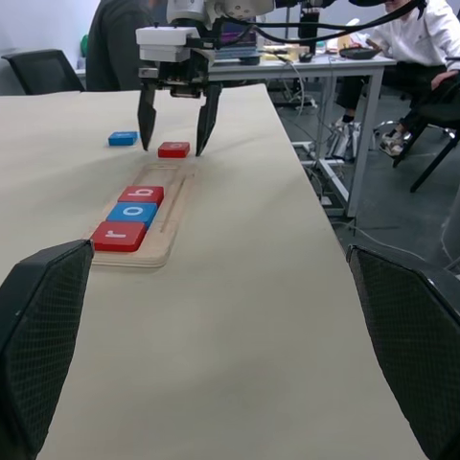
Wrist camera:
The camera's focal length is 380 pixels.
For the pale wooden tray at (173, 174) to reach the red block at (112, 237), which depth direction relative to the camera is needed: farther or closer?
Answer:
closer
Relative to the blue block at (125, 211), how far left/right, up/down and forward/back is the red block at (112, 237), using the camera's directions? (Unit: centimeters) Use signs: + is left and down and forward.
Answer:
0.2, 1.7, -3.0
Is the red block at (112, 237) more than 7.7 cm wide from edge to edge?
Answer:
No.
